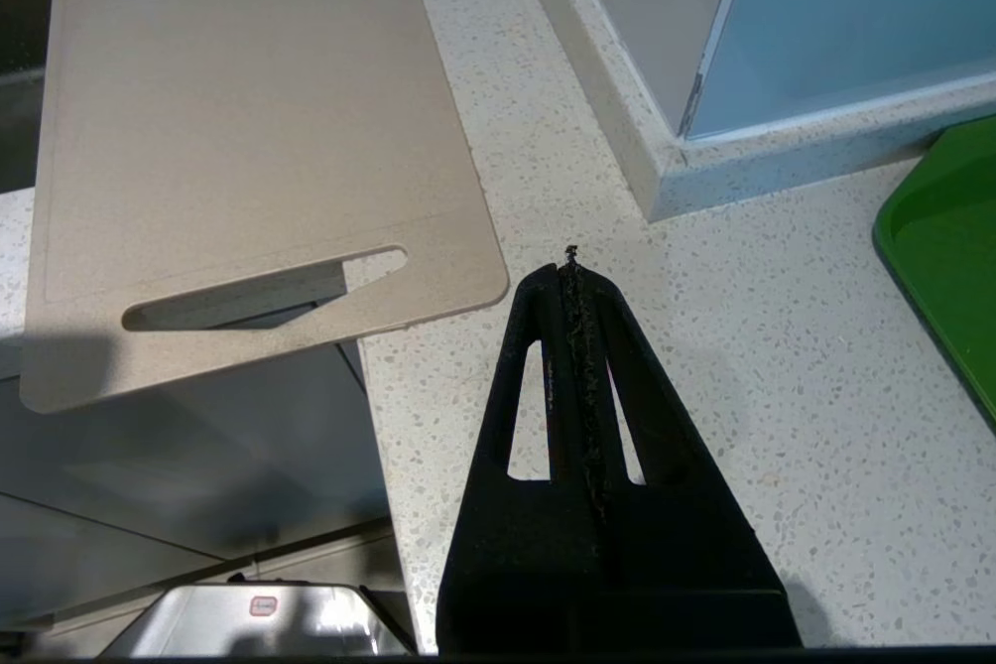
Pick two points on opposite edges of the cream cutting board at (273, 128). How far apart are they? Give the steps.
Physical size ≈ 24.5 cm
Opposite edges: (35, 187), (448, 86)
Size in pixels = √((448 - 35)² + (187 - 86)²) = 425 px
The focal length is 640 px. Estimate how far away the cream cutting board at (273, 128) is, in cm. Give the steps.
Depth = focal length · physical size / size in pixels = 640 · 24.5 / 425 = 36.9 cm
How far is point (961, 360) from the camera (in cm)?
32.1
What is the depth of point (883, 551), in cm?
29.0
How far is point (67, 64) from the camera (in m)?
0.396
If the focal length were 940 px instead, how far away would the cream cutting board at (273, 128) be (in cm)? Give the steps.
Depth = focal length · physical size / size in pixels = 940 · 24.5 / 425 = 54.2 cm
